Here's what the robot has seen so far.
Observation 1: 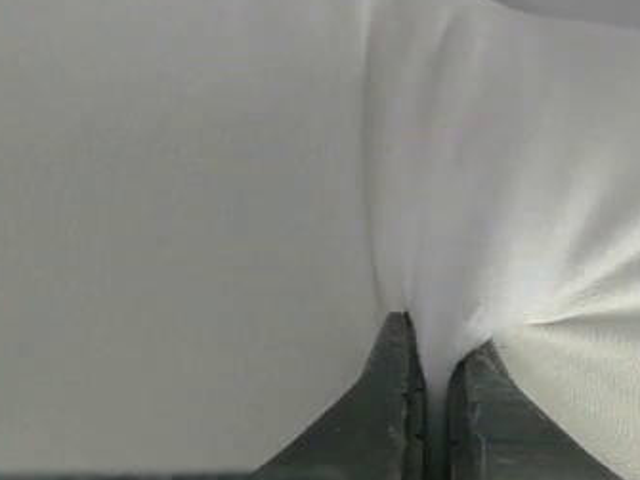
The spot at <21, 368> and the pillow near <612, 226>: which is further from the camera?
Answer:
Of the spot at <21, 368> and the pillow near <612, 226>, the one sitting further away is the spot at <21, 368>.
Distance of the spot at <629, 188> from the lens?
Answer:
The distance from the camera to the spot at <629, 188> is 16.0 cm.
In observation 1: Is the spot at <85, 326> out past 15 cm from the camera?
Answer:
Yes.
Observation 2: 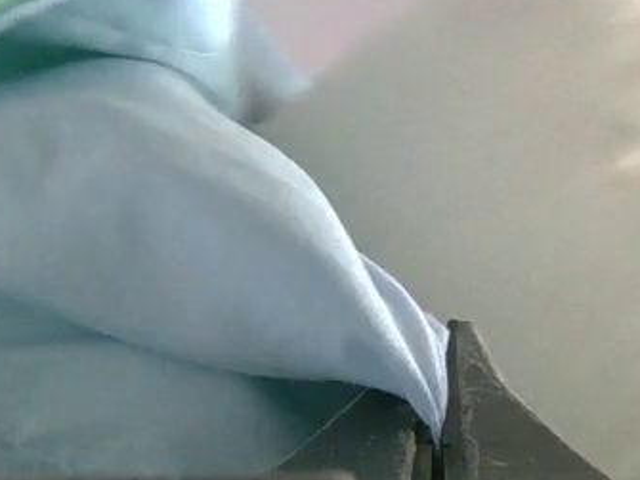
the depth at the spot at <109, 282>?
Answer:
From the viewpoint of this photo, the spot at <109, 282> is 12.5 cm away.
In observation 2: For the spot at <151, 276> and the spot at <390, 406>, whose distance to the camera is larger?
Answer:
Of the two, the spot at <151, 276> and the spot at <390, 406>, the farther is the spot at <151, 276>.
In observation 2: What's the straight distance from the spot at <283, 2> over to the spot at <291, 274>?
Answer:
The straight-line distance between the spot at <283, 2> and the spot at <291, 274> is 74.0 cm.
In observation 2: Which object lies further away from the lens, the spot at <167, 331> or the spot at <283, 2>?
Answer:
Of the two, the spot at <167, 331> and the spot at <283, 2>, the farther is the spot at <283, 2>.
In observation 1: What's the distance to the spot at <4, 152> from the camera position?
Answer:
The picture puts the spot at <4, 152> at a depth of 37.0 cm.
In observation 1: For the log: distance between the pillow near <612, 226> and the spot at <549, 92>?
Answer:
Straight-line distance, the pillow near <612, 226> to the spot at <549, 92>: 3.6 cm.
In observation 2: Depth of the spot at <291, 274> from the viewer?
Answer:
The spot at <291, 274> sits 11.6 cm from the camera.
